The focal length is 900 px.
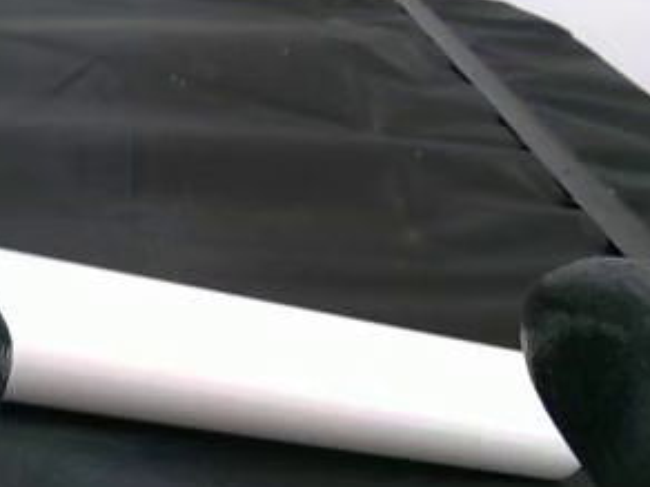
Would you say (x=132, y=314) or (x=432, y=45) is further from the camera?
(x=432, y=45)

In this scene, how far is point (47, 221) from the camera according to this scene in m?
0.233

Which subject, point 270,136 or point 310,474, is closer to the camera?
point 310,474

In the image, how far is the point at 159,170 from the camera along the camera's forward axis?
0.275 metres

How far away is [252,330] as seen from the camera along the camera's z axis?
18.4 centimetres

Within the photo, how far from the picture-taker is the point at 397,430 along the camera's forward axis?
184 mm

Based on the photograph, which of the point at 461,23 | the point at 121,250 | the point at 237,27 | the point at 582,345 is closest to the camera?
the point at 582,345

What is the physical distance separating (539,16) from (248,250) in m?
0.464

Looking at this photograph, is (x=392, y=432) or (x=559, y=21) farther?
(x=559, y=21)

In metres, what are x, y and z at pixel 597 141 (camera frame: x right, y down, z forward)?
(0.114, -0.044, 0.403)

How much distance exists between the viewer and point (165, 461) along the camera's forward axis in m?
0.173

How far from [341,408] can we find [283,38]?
0.297 meters

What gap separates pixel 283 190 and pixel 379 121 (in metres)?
0.091

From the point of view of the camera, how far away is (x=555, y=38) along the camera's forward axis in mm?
597

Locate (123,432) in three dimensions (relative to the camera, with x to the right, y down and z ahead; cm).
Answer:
(-4.0, 3.7, 17.5)

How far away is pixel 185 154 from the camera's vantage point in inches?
11.36

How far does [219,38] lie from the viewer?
42.2 centimetres

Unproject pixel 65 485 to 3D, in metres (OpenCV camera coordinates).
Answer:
(-0.048, 0.045, 0.162)

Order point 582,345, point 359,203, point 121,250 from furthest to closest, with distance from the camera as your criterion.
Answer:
point 359,203, point 121,250, point 582,345

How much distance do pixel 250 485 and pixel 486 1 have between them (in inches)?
21.21

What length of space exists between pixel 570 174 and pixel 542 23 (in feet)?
1.019

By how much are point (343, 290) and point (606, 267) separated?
0.484 ft

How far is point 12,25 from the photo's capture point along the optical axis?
0.375 meters
